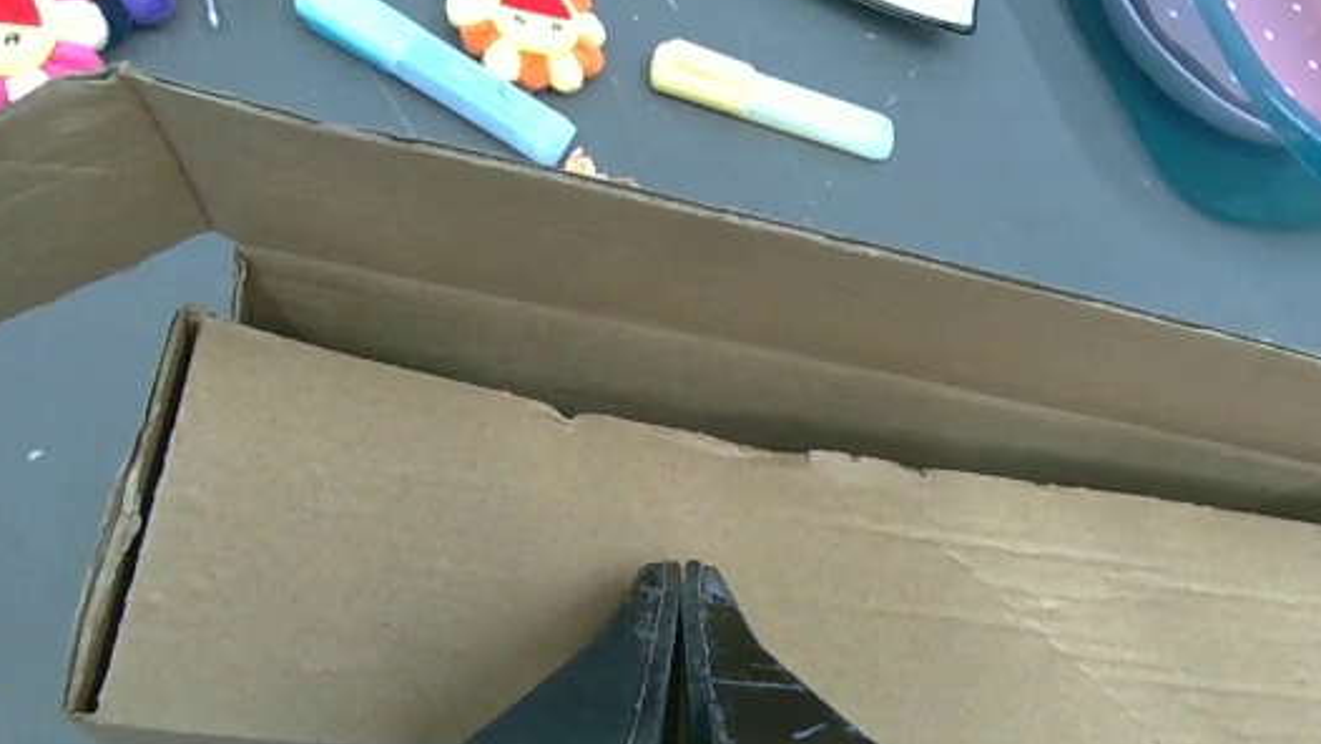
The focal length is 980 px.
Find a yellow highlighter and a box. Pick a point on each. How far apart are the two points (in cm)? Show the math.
Yellow highlighter: pixel (711, 79), depth ≈ 43.4 cm
Box: pixel (1051, 531), depth ≈ 18.1 cm
Difference across the image ≈ 19.0 cm
Depth difference = 43.4 − 18.1 = 25.3 cm
Distance = √(difference across the image² + depth difference²) = √(19.0² + 25.3²) = 31.6 cm
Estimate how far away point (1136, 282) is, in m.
0.496
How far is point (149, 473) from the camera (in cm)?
13.7
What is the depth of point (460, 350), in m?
0.172
